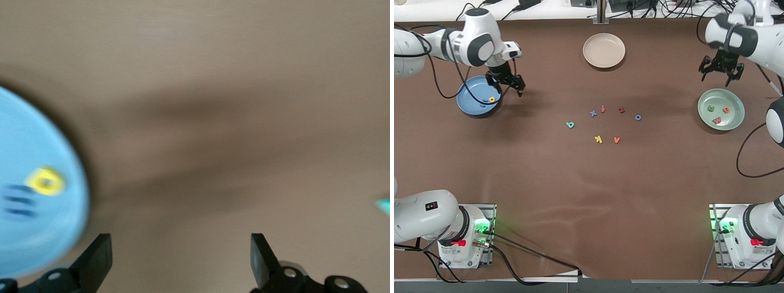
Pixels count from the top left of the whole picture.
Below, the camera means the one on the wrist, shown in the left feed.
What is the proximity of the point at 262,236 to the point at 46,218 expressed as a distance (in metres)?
0.209

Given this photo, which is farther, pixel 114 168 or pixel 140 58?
pixel 114 168

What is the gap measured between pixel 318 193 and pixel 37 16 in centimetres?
30.8

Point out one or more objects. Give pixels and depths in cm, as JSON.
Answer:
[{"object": "blurred blue letter", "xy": [18, 203], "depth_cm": 22.5}]

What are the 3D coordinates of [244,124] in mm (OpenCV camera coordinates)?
(46, -23, 225)

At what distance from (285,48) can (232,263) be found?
23.9 cm

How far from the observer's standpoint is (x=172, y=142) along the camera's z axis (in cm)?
22.5

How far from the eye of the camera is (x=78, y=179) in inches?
8.04

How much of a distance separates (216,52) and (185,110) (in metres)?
0.056

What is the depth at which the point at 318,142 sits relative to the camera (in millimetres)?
238

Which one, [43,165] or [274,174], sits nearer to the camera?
[43,165]

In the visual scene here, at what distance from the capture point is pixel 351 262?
0.296 m

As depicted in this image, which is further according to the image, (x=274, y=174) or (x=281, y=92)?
(x=274, y=174)

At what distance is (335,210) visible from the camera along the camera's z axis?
26.8 cm

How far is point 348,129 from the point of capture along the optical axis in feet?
0.775

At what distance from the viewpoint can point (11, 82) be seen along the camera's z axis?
196mm

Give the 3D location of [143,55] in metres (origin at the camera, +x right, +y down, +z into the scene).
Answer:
(-0.044, -0.079, 0.198)

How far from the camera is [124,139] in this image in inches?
8.67
